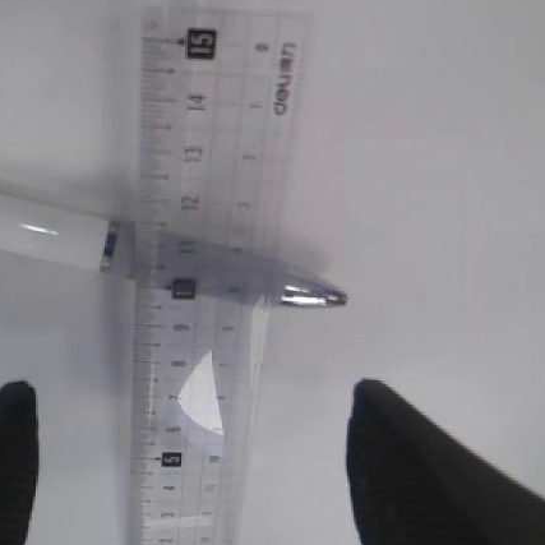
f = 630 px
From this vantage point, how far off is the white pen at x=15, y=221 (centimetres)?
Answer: About 12.7 cm.
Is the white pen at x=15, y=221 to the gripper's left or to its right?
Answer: Left, I think.
